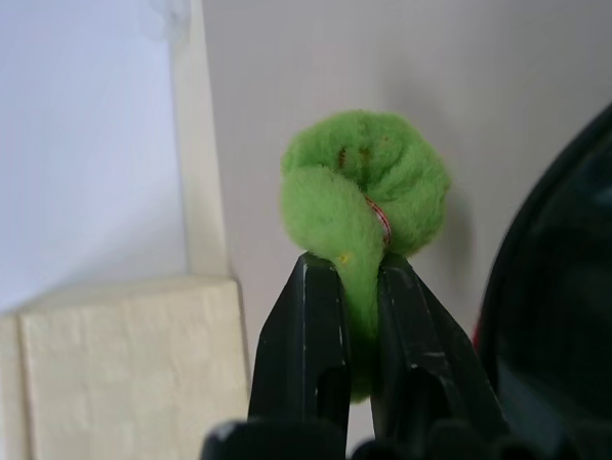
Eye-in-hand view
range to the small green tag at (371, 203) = 9.0 centimetres
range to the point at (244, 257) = 36.3 centimetres
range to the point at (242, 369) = 34.3 centimetres
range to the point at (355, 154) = 9.4 centimetres
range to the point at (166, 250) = 55.7 centimetres
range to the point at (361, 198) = 8.5 centimetres
